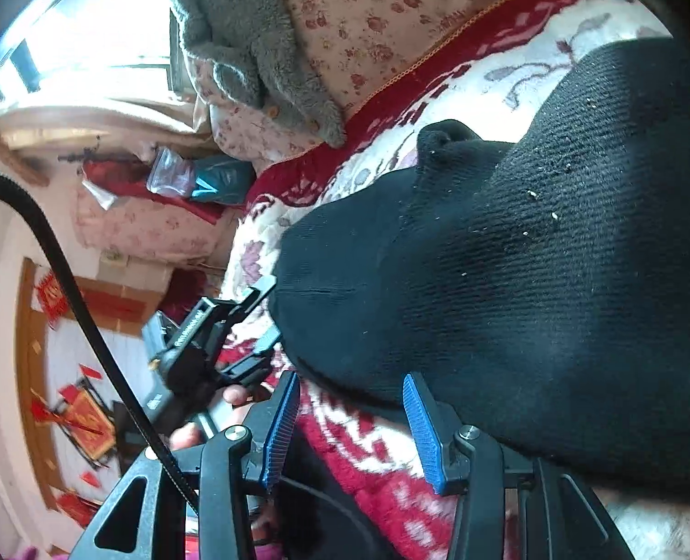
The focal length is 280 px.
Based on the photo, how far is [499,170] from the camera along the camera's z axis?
0.240 feet

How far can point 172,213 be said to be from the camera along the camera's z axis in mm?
1329

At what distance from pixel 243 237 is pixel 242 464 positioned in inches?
26.93

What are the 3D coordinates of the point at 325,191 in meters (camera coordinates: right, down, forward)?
(-0.033, -0.153, 0.472)

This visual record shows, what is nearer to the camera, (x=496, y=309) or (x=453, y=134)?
(x=496, y=309)

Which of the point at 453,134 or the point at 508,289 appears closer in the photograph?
the point at 508,289

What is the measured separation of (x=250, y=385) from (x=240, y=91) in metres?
0.553

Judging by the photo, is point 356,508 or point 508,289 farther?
point 356,508

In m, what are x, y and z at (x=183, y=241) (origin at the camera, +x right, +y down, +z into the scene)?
(-0.949, -0.246, 1.462)

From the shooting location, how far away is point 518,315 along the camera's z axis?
0.070m

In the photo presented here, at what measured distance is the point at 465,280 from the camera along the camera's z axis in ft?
0.290

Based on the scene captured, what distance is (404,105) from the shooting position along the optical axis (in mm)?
290

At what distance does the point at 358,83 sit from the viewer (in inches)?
14.52

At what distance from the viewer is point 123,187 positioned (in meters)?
0.955

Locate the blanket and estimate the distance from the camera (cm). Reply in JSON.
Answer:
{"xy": [381, 468], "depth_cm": 14.9}

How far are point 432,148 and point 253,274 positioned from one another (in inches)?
21.32

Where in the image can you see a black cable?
(71, 294)

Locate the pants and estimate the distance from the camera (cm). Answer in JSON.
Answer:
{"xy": [528, 267], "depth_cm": 6.7}

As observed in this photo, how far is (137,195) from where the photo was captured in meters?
1.008

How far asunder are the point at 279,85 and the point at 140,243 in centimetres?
154.1
